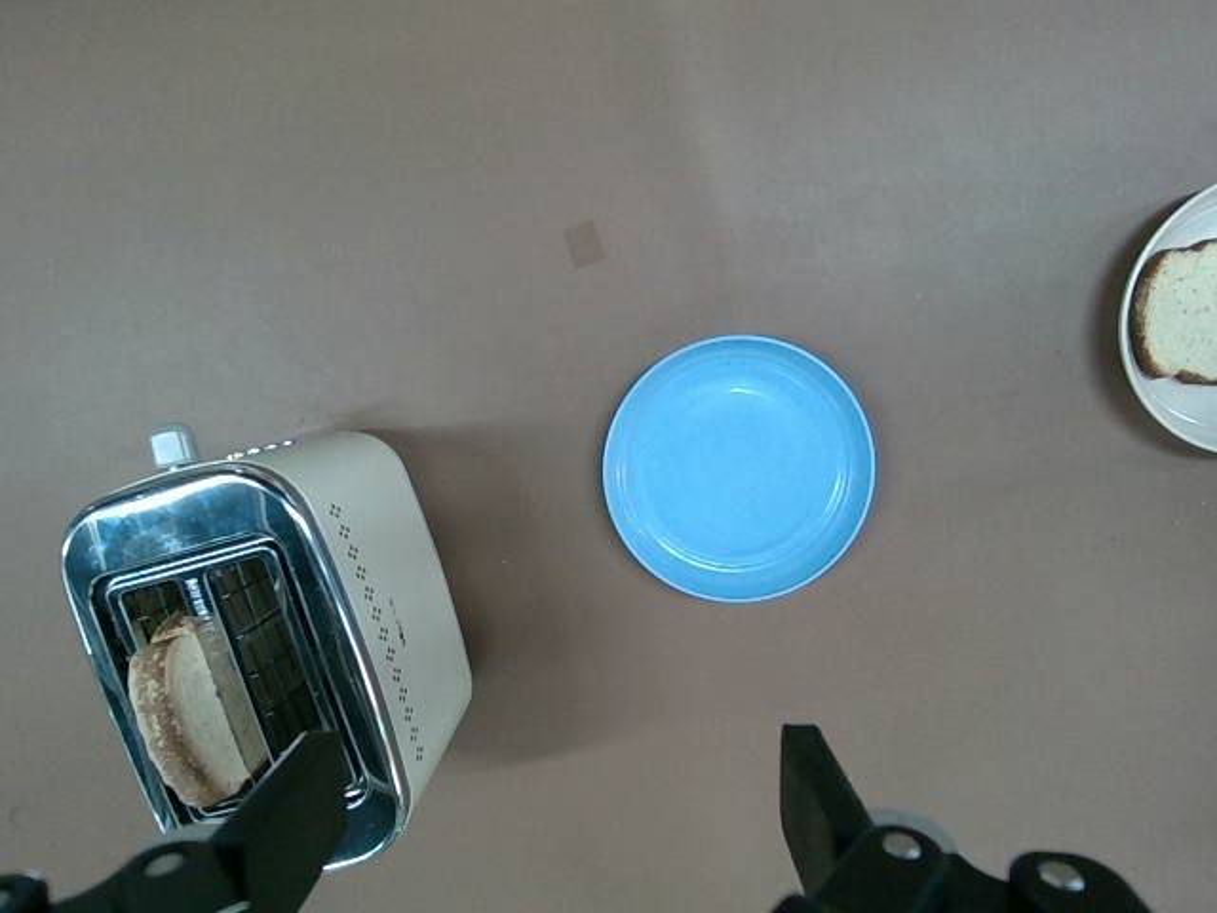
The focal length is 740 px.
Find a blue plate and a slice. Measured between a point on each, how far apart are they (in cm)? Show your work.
Blue plate: pixel (742, 447), depth ≈ 55.6 cm
Slice: pixel (1176, 284), depth ≈ 51.6 cm
Difference in the image plane ≈ 32.2 cm
Depth difference = 55.6 − 51.6 = 4.0 cm
Total distance = √(difference in the image plane² + depth difference²) = √(32.2² + 4.0²) = 32.4 cm
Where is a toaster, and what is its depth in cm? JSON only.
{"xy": [289, 543], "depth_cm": 39.9}
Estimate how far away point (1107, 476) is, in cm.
55.5
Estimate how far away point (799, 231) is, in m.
0.539
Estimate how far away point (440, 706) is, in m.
0.500
